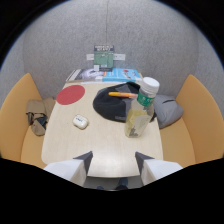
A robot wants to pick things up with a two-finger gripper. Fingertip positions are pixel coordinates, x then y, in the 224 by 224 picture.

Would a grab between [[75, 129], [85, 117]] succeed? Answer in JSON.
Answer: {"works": true}

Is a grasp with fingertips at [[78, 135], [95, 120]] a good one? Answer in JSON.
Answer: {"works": false, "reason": "slips"}

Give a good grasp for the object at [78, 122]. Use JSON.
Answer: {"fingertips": [[72, 118], [89, 129]]}

